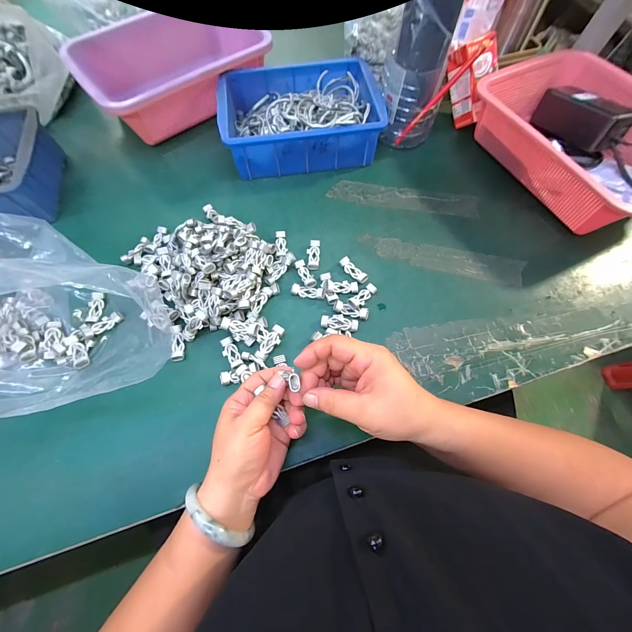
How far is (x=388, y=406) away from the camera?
0.690 ft

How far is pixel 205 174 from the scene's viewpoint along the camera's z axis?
464 mm

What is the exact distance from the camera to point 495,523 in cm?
17.8

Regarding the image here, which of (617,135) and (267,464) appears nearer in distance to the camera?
(267,464)

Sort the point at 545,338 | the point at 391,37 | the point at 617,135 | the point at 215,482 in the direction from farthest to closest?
the point at 391,37
the point at 617,135
the point at 545,338
the point at 215,482

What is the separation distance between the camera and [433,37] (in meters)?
0.382

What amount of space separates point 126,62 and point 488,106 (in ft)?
2.081

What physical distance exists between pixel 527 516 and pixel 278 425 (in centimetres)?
19.9

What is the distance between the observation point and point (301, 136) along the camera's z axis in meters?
0.403

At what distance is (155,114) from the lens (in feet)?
1.421

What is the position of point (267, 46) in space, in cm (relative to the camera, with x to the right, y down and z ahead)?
(-8.3, -45.7, 46.9)

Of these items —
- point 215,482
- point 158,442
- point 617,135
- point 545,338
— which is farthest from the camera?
point 617,135

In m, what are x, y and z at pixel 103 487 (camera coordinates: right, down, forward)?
(-0.216, 0.174, 0.281)

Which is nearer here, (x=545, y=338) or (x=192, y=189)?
(x=545, y=338)

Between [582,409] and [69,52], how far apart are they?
1.649 metres

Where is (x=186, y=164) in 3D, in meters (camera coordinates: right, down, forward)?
(-0.223, -0.260, 0.476)

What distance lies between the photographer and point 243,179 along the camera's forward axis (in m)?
0.455

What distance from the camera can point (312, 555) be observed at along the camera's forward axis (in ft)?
0.584

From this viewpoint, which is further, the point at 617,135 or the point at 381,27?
the point at 381,27

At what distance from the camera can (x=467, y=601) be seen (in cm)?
13.9

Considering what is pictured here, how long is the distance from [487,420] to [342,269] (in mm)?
239

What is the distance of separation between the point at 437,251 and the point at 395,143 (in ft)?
0.710

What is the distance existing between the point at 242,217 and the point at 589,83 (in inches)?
23.19
